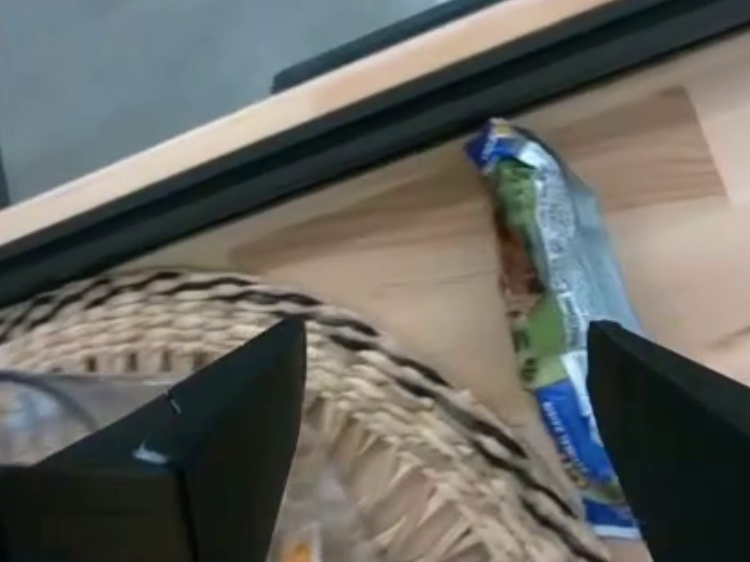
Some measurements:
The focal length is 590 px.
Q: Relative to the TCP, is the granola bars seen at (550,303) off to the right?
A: yes
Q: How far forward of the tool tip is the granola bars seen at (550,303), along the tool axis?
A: around 61 millimeters
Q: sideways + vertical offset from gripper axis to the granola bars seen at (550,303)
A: 37 millimeters right; 21 millimeters down
